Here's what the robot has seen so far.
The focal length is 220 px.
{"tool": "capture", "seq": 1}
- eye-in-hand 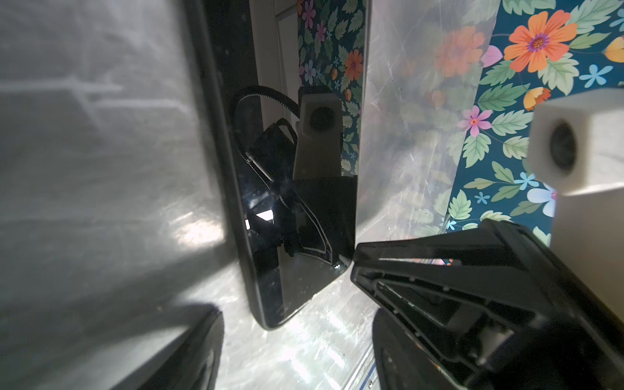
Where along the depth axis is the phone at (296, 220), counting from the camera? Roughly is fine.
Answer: Roughly 11 centimeters
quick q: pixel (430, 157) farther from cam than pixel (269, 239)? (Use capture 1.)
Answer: Yes
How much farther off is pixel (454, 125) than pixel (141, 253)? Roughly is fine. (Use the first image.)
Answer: Roughly 29 centimeters
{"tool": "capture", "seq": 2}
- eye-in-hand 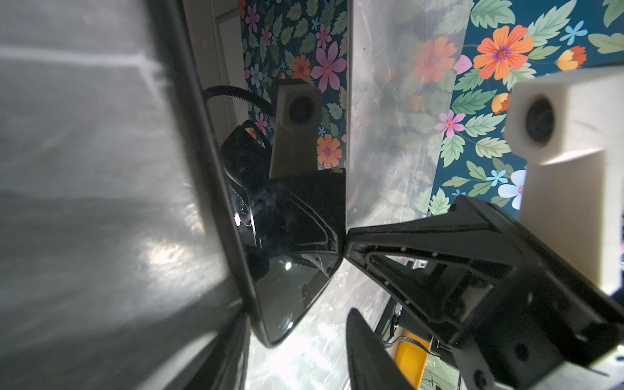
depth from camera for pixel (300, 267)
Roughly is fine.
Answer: Roughly 11 centimeters
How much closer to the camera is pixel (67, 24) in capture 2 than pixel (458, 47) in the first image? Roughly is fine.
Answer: 22 centimeters
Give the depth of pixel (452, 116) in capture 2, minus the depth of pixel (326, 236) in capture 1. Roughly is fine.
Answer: 41 centimeters
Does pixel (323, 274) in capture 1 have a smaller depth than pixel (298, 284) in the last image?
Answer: No
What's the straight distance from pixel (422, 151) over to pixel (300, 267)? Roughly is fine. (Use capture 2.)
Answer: Roughly 31 centimeters
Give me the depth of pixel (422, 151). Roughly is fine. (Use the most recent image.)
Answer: Roughly 34 centimeters
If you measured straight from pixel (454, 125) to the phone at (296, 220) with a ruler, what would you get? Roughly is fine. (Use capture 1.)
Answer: Roughly 38 centimeters
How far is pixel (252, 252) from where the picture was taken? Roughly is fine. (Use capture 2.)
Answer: Roughly 9 centimeters
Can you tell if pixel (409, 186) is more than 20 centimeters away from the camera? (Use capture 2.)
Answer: Yes
